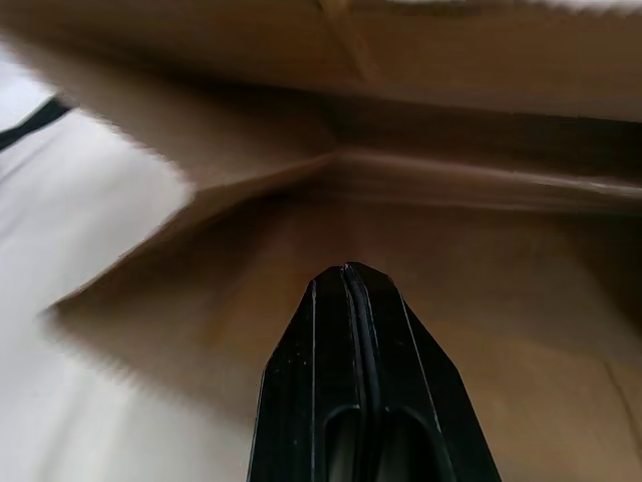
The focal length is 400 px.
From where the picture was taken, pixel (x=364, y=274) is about 8 cm away.
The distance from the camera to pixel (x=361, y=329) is 7 cm.
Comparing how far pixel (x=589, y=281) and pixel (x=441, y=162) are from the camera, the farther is pixel (x=441, y=162).
